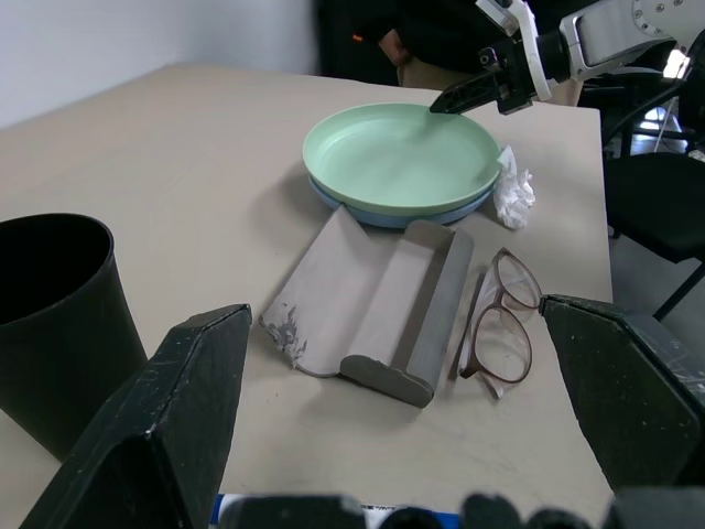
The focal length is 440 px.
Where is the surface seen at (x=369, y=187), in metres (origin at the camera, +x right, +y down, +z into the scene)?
(0.016, -0.077, 0.427)

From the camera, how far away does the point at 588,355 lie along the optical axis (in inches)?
3.33

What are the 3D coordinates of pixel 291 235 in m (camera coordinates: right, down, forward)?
(-0.055, -0.028, 0.386)

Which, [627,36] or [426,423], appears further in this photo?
[627,36]

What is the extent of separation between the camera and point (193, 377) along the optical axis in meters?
0.069

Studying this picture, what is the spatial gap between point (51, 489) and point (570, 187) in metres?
0.486

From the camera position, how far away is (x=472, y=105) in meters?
0.446

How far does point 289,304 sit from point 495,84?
297mm

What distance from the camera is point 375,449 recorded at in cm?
22.5

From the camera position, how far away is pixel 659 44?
1.192 feet

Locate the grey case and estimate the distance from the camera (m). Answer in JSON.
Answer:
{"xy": [375, 299], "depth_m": 0.304}

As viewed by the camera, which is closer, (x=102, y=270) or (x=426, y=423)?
(x=102, y=270)

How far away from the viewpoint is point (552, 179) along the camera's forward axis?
460 mm

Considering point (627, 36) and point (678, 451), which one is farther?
point (627, 36)

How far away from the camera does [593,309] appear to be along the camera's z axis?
0.278 ft

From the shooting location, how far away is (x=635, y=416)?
0.231 feet

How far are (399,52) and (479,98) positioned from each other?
659 mm
